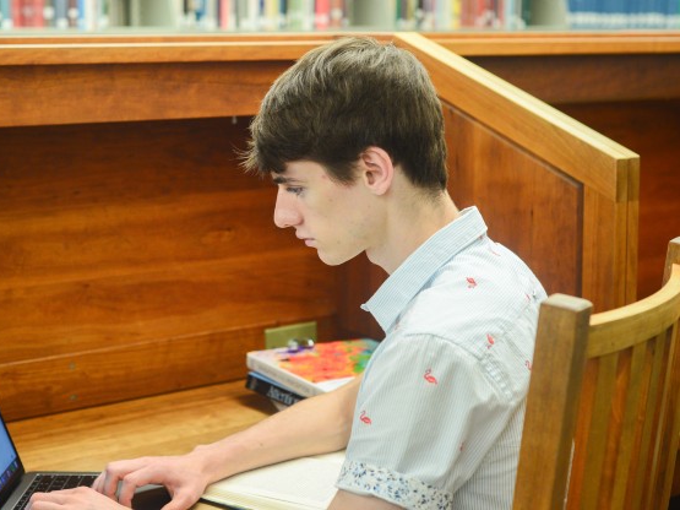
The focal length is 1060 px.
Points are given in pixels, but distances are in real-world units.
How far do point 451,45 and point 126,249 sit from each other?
2.09ft

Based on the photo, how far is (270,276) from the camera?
1953 mm

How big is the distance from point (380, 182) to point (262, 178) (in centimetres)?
83

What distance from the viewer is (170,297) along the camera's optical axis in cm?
184

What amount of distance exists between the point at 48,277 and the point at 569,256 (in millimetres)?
818

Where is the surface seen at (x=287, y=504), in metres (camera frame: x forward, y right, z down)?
(1.20, -0.06, 0.28)

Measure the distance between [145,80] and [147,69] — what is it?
2 centimetres

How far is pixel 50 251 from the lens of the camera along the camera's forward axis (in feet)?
5.58

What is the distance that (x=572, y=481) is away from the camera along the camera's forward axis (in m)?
0.95

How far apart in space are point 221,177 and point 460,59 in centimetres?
47

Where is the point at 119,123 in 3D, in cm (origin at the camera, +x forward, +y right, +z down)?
(172, -36, -21)

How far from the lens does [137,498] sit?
127cm

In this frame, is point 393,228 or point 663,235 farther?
point 663,235

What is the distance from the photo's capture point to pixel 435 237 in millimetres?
1101

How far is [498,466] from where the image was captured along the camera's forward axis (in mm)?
1008

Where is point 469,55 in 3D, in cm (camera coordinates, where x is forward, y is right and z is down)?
(177, 21, -33)

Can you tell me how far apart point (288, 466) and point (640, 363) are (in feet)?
1.73

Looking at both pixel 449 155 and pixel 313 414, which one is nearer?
pixel 313 414

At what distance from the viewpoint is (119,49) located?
58.6 inches

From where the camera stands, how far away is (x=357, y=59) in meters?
1.10

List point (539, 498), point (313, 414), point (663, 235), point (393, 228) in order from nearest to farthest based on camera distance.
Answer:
1. point (539, 498)
2. point (393, 228)
3. point (313, 414)
4. point (663, 235)

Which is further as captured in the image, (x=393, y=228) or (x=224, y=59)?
(x=224, y=59)

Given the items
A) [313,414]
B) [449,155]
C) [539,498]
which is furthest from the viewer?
[449,155]
